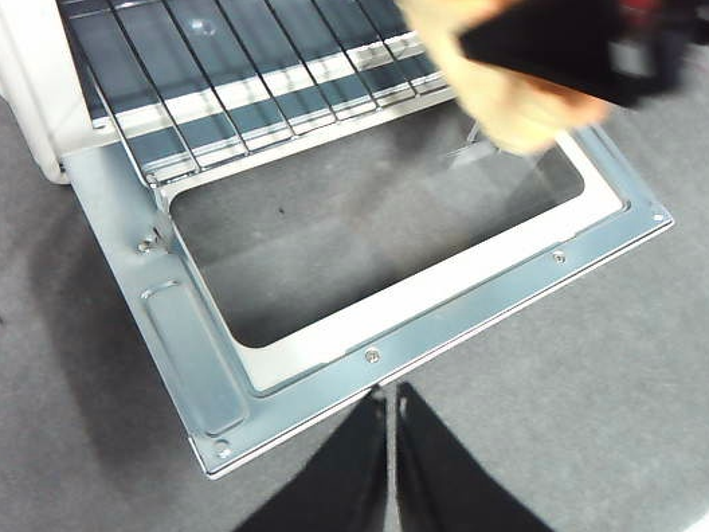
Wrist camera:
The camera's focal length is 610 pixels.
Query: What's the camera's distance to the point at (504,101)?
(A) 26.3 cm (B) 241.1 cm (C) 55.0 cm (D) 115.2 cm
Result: (A)
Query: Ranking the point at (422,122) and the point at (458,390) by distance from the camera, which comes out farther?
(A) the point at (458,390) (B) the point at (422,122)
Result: (B)
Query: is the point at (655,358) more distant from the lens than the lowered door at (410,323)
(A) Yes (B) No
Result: (A)
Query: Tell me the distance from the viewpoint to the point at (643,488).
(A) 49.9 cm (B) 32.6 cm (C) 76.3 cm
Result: (B)
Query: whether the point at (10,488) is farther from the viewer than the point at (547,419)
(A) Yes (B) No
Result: (B)
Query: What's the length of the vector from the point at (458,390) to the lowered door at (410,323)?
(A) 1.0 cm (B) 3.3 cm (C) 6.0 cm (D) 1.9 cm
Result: (C)
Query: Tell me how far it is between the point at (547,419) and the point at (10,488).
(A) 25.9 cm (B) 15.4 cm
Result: (A)
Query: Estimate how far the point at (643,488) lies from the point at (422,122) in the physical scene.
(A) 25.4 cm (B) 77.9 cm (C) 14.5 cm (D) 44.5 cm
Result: (A)
